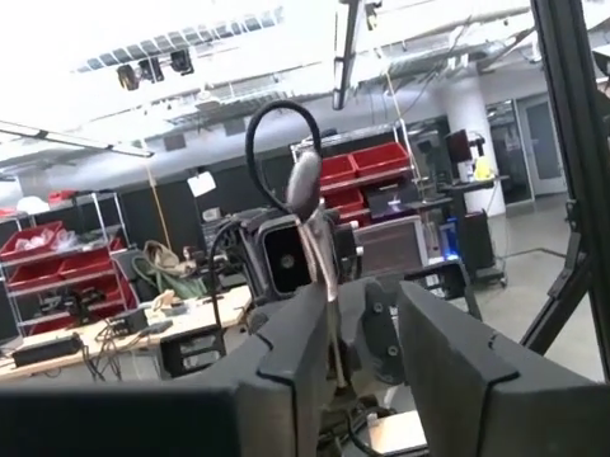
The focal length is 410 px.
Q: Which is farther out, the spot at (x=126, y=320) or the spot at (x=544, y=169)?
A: The spot at (x=544, y=169)
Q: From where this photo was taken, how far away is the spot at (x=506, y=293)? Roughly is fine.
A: 3.3 m
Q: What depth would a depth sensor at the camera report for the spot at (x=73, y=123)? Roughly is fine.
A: 4.5 m
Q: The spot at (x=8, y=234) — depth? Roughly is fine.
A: 4.5 m
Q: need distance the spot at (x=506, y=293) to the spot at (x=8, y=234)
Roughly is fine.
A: 5.0 m
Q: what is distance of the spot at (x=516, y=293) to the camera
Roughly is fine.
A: 3.3 m
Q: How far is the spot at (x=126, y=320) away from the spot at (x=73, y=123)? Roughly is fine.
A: 3.4 m
